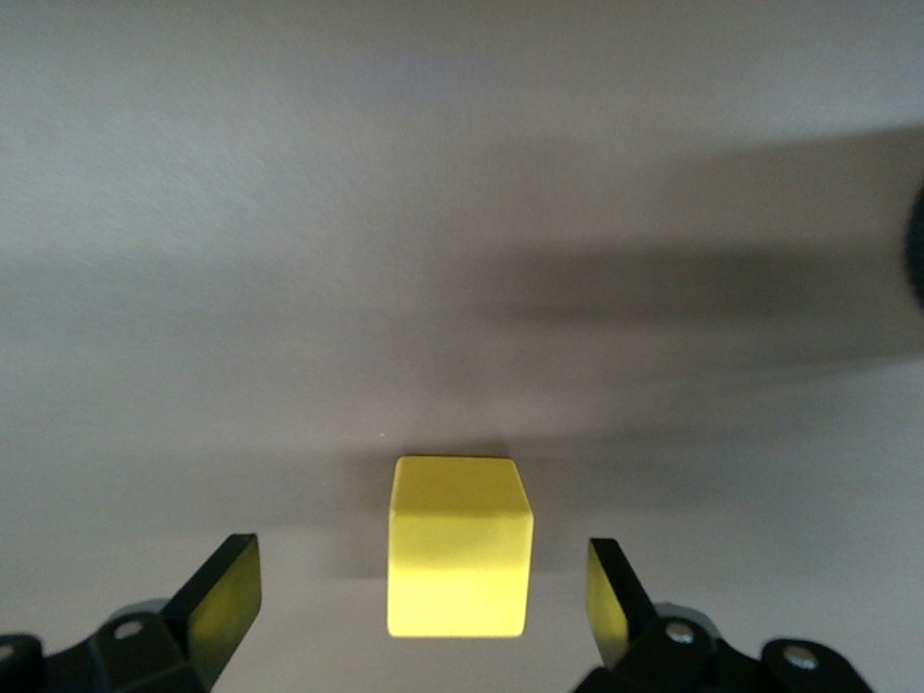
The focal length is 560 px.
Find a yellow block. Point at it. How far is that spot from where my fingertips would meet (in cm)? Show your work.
Where the fingertips would meet: pixel (428, 552), depth: about 16.4 cm
Yellow block: pixel (459, 526), depth: about 19.2 cm
Ahead = object depth - fingertip depth = 19.2 - 16.4 = 2.8 cm
Right of the fingertips: about 0.9 cm
Down from the fingertips: about 0.1 cm
Distance = sqrt(ahead^2 + right^2 + down^2) = sqrt(2.8^2 + 0.9^2 + 0.1^2) = 2.9 cm
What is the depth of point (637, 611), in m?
0.115
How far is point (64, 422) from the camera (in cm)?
22.7
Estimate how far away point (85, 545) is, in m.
0.237
